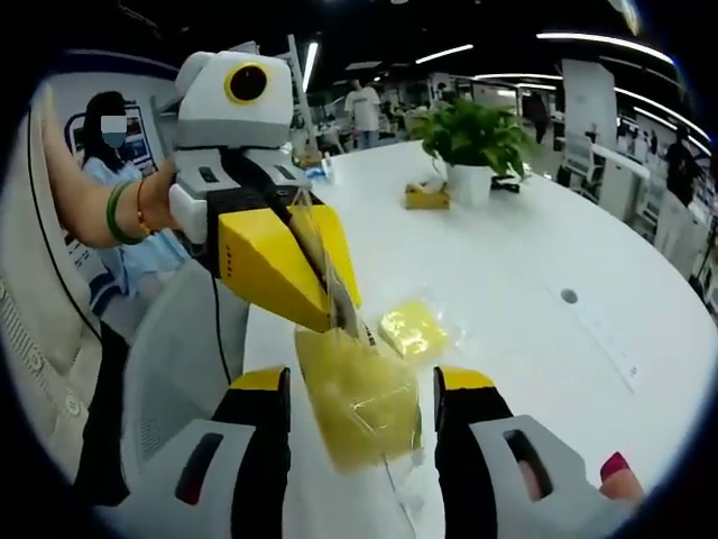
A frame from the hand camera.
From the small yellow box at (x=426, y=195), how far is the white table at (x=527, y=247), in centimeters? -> 31.8 centimeters
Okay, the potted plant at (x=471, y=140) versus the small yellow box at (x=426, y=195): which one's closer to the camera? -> The potted plant
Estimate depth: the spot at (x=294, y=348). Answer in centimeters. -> 36.8 centimeters
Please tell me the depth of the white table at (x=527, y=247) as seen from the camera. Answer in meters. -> 0.454 meters
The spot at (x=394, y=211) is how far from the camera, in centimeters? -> 70.1 centimeters
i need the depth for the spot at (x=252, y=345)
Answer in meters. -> 0.383 meters
